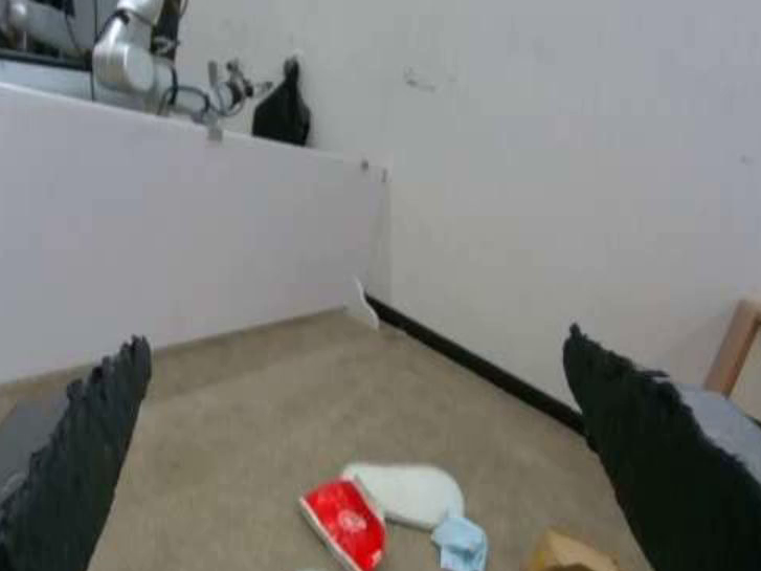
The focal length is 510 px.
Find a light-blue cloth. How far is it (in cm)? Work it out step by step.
Position in the image: (463, 543)
Opposite edges: (432, 539), (486, 552)
Apparent size = √((486 − 432)² + (552 − 539)²) = 56 px
Real size ≈ 9.8 cm
Depth = focal length × real size ÷ apparent size = 510 × 9.8 ÷ 56 = 89.2 cm
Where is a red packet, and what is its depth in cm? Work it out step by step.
Position in the image: (340, 511)
Opposite edges: (327, 543), (376, 506)
Apparent size = √((376 − 327)² + (543 − 506)²) = 61 px
Real size ≈ 9.9 cm
Depth = focal length × real size ÷ apparent size = 510 × 9.9 ÷ 61 = 82.8 cm
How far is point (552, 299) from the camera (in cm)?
158.5
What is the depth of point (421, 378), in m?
1.570
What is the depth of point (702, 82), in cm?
133.0
